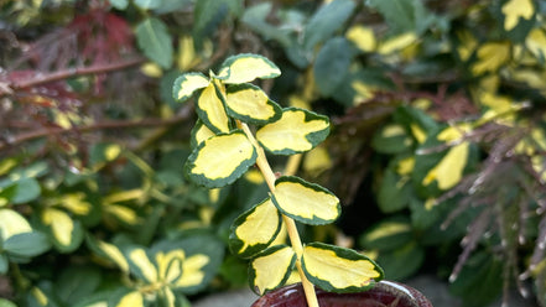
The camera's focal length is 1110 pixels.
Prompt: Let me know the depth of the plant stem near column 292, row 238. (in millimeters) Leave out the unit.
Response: 341

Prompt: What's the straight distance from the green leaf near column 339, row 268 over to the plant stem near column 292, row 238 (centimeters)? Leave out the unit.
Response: 1.9

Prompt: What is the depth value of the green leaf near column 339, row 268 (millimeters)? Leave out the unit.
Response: 334

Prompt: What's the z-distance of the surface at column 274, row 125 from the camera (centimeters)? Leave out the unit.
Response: 33.2

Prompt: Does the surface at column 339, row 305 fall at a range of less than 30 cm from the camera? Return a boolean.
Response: False

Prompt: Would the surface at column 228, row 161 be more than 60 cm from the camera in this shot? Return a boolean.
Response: False

